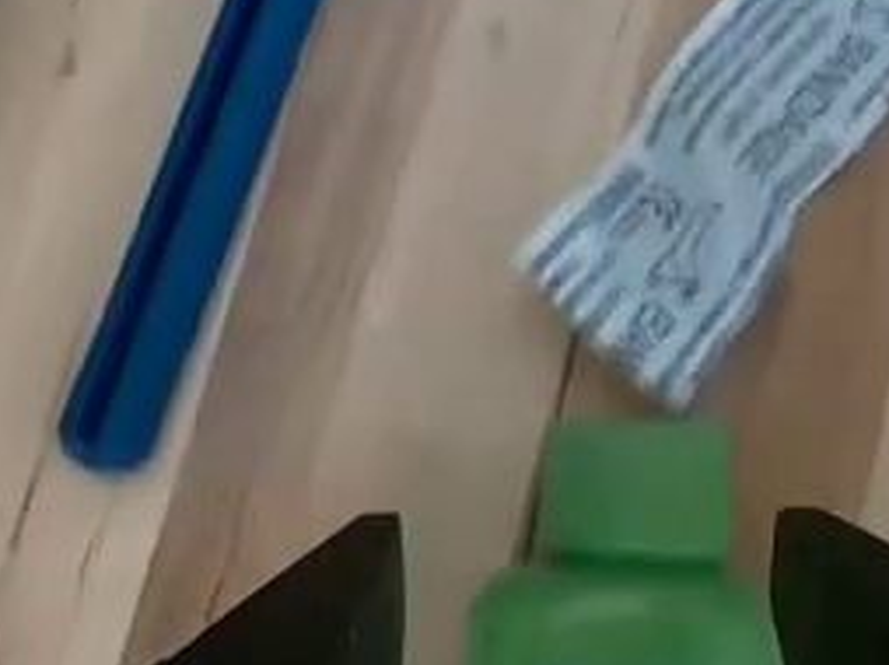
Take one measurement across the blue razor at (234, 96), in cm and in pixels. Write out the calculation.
Physical span ≈ 1.2 cm
Edge pixels: (194, 81), (282, 114)
Span in the image = sqrt((282 - 194)^2 + (114 - 81)^2) = 94 px
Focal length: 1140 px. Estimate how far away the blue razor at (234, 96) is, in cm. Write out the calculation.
Depth = focal length * physical span / span in the image = 1140 * 1.2 / 94 = 14.6 cm
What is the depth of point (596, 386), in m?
0.149
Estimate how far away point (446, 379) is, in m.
0.148
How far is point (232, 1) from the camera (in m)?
0.145
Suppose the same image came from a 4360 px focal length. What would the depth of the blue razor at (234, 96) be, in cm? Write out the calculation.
Depth = focal length * physical span / span in the image = 4360 * 1.2 / 94 = 55.7 cm
